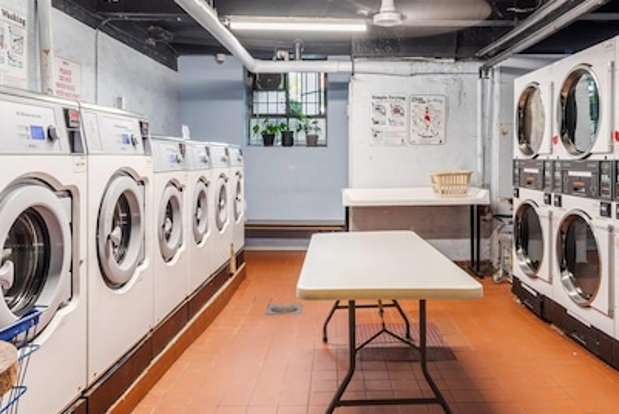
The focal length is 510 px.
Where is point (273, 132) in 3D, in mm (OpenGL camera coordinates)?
(-502, 1098, -7463)

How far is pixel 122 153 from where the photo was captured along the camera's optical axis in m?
2.77

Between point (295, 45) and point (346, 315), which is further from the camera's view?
point (295, 45)

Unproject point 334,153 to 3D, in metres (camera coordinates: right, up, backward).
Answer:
(0.38, 0.79, -7.45)

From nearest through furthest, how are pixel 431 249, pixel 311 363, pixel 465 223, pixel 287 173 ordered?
pixel 431 249
pixel 311 363
pixel 465 223
pixel 287 173

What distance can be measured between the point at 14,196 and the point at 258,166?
5691mm

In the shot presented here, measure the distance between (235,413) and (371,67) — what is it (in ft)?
15.0

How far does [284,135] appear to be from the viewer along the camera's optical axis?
739 centimetres

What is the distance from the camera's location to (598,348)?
328 cm

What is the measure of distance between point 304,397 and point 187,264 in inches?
58.0

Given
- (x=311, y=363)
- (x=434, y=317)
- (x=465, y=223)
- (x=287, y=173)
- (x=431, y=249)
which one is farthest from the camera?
(x=287, y=173)

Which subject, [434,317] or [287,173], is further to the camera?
[287,173]

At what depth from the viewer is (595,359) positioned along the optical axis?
3.32 m

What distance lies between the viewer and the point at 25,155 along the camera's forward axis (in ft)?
6.32

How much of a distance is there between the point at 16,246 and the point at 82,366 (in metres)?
0.61

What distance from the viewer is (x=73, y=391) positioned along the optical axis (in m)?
2.28

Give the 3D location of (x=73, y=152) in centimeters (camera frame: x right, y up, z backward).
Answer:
(-102, 24, -229)

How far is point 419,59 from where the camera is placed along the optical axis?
20.0 ft

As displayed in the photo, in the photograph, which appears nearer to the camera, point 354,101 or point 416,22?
point 416,22

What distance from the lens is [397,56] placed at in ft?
19.9

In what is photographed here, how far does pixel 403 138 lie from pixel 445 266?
4.14m

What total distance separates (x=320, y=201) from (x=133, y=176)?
4.70 m

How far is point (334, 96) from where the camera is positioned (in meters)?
7.43
